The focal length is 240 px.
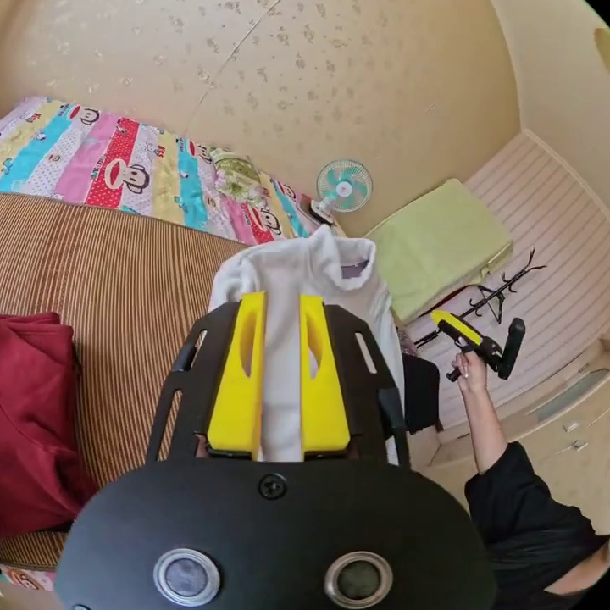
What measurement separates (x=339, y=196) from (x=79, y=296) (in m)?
1.633

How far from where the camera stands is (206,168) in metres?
1.061

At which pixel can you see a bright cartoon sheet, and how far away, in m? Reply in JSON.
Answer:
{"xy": [119, 169], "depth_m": 0.633}

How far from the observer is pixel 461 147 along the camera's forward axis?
6.374 feet

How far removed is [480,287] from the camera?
2.223m

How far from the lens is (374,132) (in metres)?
1.573

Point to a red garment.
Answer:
(1, 411)

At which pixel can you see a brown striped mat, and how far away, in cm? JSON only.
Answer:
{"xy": [86, 267], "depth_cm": 40.6}

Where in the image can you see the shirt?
(307, 284)

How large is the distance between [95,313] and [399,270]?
2.568m

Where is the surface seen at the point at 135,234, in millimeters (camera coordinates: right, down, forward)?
(-486, -204, 559)

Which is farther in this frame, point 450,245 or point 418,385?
point 450,245

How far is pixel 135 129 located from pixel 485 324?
339.3 centimetres

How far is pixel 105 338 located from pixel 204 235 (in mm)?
510

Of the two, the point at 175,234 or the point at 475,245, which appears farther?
the point at 475,245

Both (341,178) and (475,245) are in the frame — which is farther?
(475,245)

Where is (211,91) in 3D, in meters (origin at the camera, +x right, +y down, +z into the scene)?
(-0.494, -1.193, 0.939)

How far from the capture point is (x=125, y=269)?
48.5 cm

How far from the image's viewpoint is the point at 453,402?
8.604 feet

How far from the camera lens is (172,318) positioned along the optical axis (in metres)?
0.518

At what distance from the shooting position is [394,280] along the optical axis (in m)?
2.471
